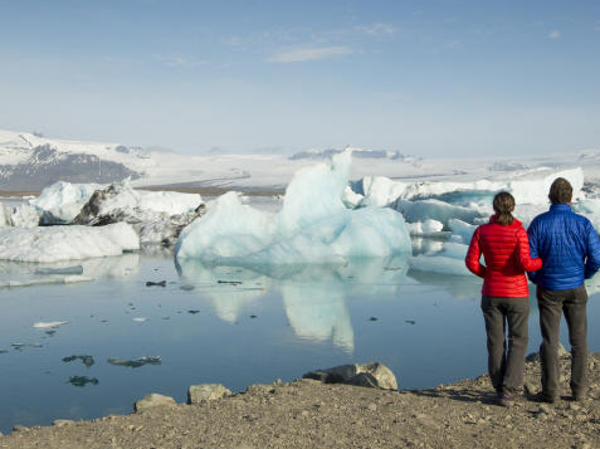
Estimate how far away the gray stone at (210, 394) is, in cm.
468.9
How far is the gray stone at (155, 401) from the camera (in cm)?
448.0
